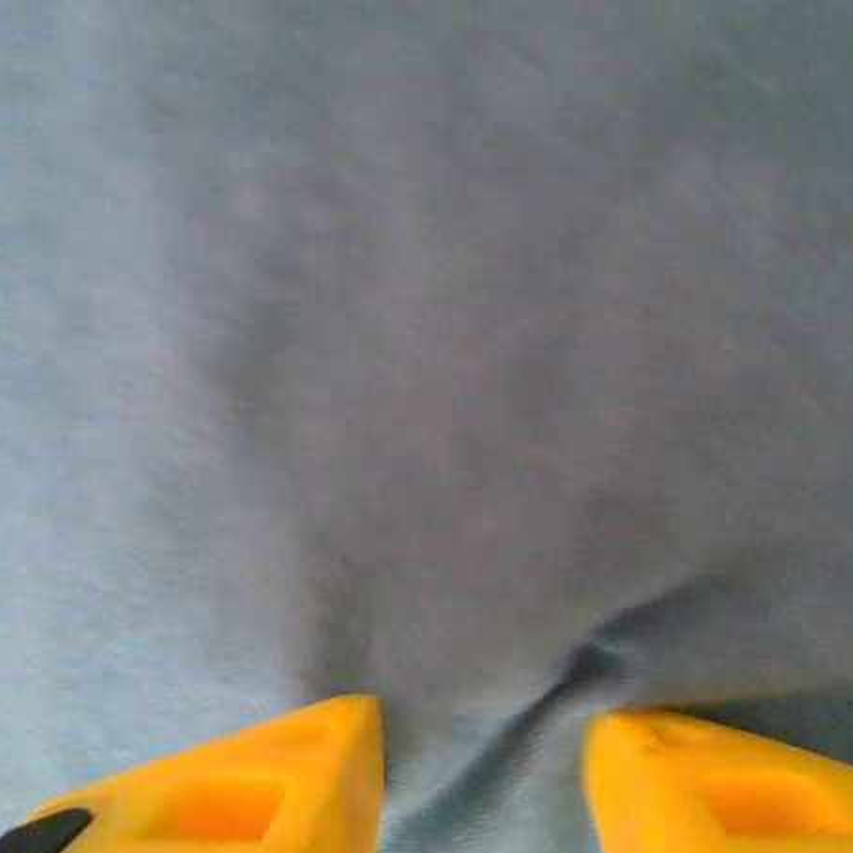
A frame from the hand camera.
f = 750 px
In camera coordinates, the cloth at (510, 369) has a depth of 7.5 cm.
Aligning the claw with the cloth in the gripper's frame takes 0.2 cm to the right and 4.7 cm up.
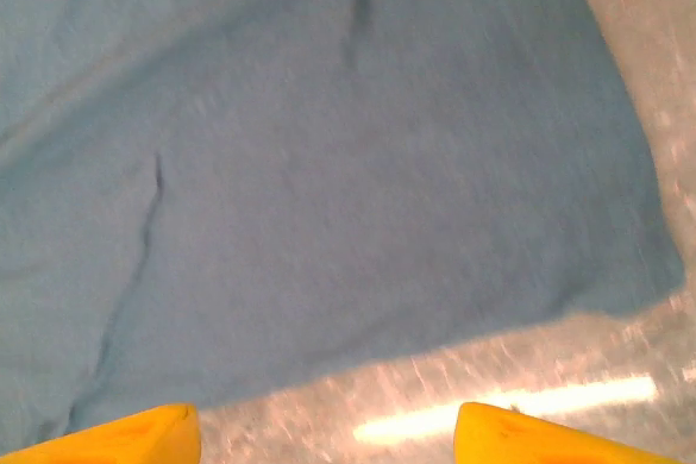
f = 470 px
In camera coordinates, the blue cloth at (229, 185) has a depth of 22.6 cm.
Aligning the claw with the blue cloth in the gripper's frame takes 4.7 cm to the left and 0.2 cm up.
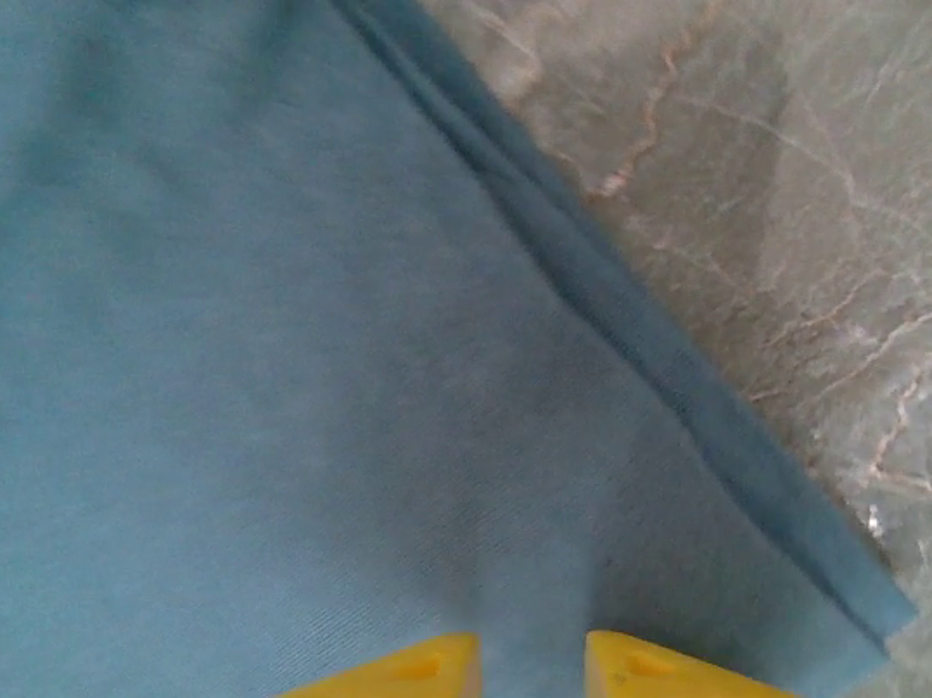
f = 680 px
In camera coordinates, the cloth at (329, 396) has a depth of 9.8 cm.
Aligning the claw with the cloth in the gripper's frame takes 3.0 cm to the left and 3.1 cm up.
